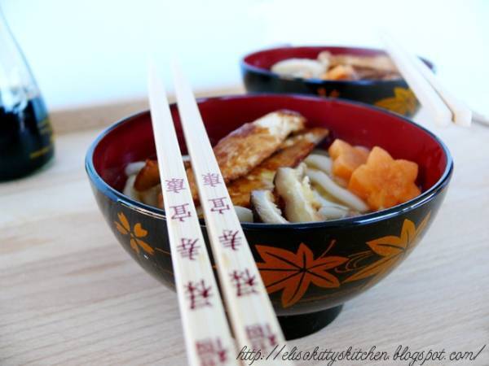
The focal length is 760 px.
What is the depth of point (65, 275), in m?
0.372
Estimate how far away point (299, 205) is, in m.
0.326
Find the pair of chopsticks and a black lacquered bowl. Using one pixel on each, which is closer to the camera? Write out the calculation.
Pair of chopsticks: at (428, 87), depth ≈ 37.0 cm
Black lacquered bowl: at (288, 248), depth ≈ 27.6 cm
Comparison: 27.6 < 37.0
Answer: black lacquered bowl
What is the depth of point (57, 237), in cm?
40.4
